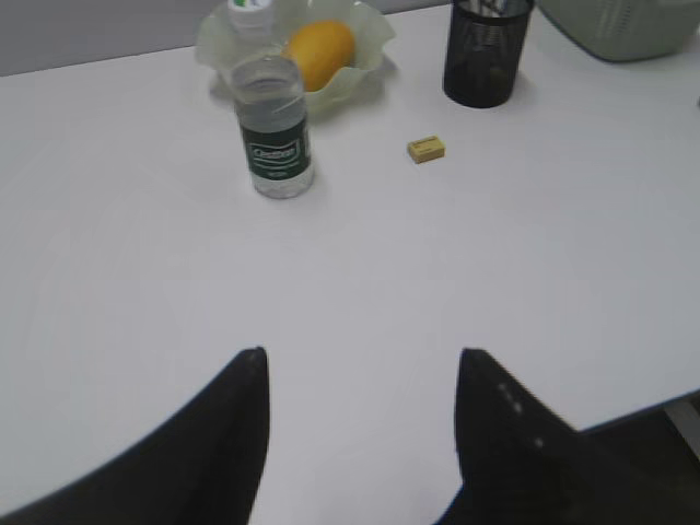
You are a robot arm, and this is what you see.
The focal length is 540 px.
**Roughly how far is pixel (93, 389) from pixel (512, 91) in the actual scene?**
Approximately 48.8 cm.

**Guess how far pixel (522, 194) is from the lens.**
Looks like 47.7 cm.

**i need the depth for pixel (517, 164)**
50.3 cm from the camera.

